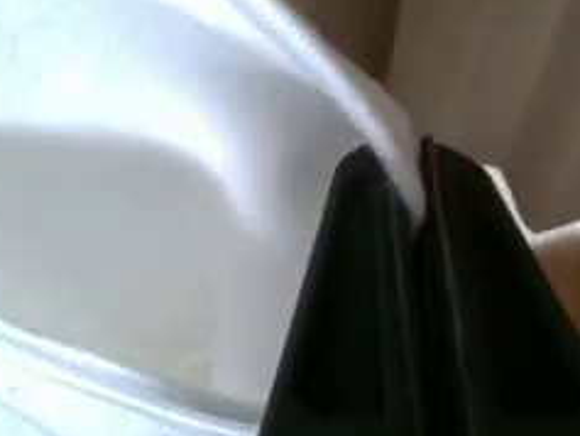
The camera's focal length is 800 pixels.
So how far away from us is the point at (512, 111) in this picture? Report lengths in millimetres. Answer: 1098 mm.
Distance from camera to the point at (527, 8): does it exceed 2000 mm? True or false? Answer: False.
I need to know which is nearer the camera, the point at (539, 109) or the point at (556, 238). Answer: The point at (539, 109).
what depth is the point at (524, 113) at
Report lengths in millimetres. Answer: 1088 mm.
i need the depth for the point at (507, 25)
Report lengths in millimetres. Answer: 941 mm.
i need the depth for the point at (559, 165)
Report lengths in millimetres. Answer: 1027 mm.
